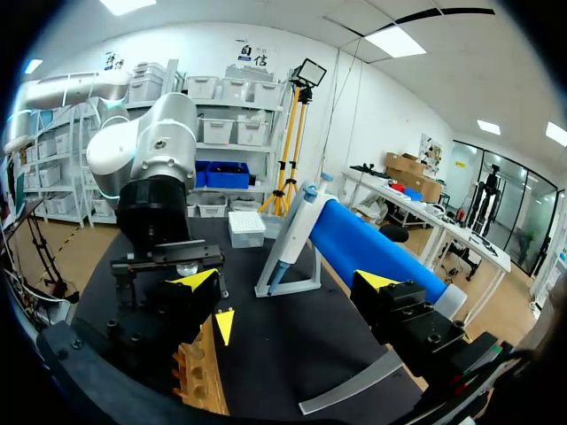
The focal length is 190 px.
1. Point (306, 338) and point (384, 94): which of them is farther from the lens?
1. point (306, 338) 2. point (384, 94)
2
2. Between point (384, 94) and point (249, 65), how far is it?
1. 71 ft 2. 16 ft 3. 7 ft 4. 33 ft
3
3. camera to point (249, 65) distance pls
1. 6 ft 2. 9 ft
1
4. What is the direct line distance between point (306, 338) and point (323, 102)?
1. 16 ft 2. 9 ft
2
5. How far away does point (323, 102) sit from the point where this was shot?
1. 7 ft 2. 15 ft 3. 30 ft
1
6. Need the closer of point (167, 142) and point (184, 65) to the camera.
1. point (184, 65) 2. point (167, 142)
2
7. What's the distance to point (292, 97) from the camera position?
1. 10 ft 2. 6 ft 3. 18 ft
2
